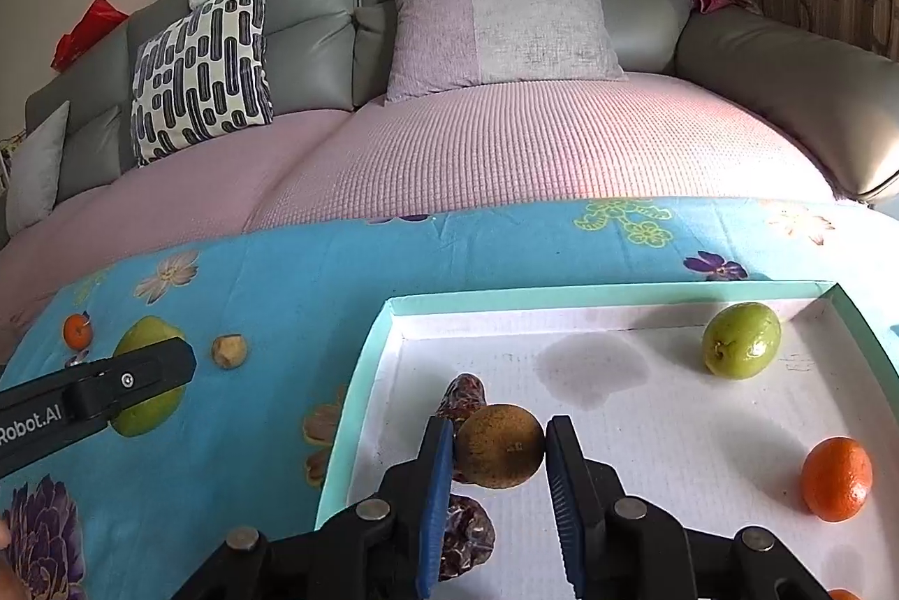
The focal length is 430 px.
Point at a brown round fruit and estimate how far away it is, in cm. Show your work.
Location: (498, 445)
Opposite edges: (499, 404), (499, 488)
Size in pixels = 488 − 404 = 84 px
True size ≈ 2.5 cm
Depth = focal length × true size / size in pixels = 430 × 2.5 / 84 = 12.8 cm
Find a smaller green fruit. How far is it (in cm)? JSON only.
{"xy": [742, 334], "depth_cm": 18.9}
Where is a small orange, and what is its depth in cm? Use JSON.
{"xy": [836, 480], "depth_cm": 13.0}
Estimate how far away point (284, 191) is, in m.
0.466
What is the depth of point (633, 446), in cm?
19.0
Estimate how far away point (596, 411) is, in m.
0.207
